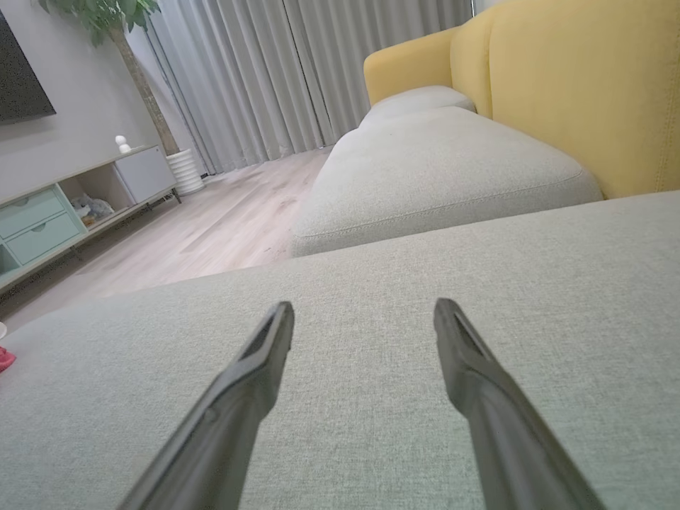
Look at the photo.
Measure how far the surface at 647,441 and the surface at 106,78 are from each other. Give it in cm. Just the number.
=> 379.9
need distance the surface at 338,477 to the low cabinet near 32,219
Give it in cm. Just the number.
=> 240.2
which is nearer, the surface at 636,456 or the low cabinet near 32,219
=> surface at 636,456
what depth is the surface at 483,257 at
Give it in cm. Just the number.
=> 31.5
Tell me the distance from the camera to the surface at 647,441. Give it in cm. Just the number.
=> 14.2
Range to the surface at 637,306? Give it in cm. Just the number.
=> 21.2
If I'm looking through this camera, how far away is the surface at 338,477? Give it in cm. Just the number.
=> 16.9
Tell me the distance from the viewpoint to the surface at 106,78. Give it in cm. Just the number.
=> 297.5
